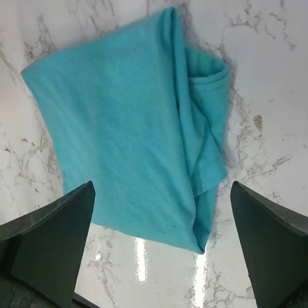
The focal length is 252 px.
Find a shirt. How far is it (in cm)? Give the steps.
Location: (127, 128)
Edge pixels: (110, 32), (189, 249)
Apparent size = sqrt((189 - 110)^2 + (249 - 32)^2) = 231 px
True size: about 23.5 cm
Depth = focal length * true size / apparent size = 252 * 23.5 / 231 = 25.6 cm
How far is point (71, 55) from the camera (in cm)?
26.7
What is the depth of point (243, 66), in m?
0.207
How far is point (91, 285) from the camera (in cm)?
45.1
